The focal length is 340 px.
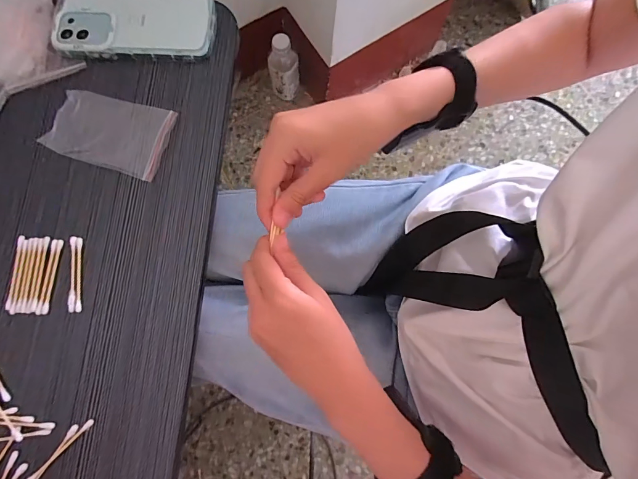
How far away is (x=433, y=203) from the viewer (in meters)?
0.381

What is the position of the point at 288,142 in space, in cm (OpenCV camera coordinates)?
(-2.1, -6.6, 23.3)

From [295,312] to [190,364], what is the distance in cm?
17.8

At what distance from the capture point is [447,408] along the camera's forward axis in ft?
1.103

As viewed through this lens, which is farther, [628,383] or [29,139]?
[29,139]

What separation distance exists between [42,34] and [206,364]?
39.3cm

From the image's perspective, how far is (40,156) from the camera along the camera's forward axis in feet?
1.109

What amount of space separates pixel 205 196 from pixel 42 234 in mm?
157

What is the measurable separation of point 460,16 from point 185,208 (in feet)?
3.314

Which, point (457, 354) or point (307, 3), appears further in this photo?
point (307, 3)

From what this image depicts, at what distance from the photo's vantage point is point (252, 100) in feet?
2.947

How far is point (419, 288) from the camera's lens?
0.337 m

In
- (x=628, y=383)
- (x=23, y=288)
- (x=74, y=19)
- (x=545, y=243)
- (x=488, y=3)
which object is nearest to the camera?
(x=628, y=383)

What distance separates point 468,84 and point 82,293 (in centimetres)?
38.4

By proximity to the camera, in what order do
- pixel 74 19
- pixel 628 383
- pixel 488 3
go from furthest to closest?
pixel 488 3 → pixel 74 19 → pixel 628 383

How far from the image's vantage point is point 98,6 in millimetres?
367

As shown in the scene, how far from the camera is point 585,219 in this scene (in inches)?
9.89

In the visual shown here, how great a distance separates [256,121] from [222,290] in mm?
629

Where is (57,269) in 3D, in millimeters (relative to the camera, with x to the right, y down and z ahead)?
(-250, 28, 322)

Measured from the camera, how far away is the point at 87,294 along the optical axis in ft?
1.052

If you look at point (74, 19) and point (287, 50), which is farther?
point (287, 50)

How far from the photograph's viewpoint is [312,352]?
0.226 meters

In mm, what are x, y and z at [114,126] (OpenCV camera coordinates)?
(-208, -115, 346)
